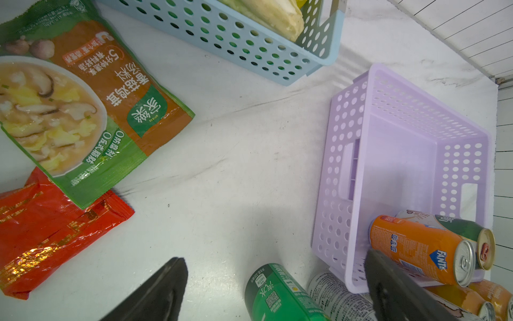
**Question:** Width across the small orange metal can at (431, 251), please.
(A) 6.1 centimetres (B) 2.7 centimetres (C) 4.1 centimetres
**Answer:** (A) 6.1 centimetres

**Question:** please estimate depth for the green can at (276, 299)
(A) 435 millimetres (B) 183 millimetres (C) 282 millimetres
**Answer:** (B) 183 millimetres

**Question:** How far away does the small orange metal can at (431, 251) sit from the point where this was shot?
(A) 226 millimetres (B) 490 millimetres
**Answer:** (A) 226 millimetres

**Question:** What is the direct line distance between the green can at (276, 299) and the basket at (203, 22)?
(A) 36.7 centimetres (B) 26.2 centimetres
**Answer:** (B) 26.2 centimetres

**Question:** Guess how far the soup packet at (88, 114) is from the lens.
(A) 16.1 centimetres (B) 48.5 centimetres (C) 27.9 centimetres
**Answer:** (A) 16.1 centimetres

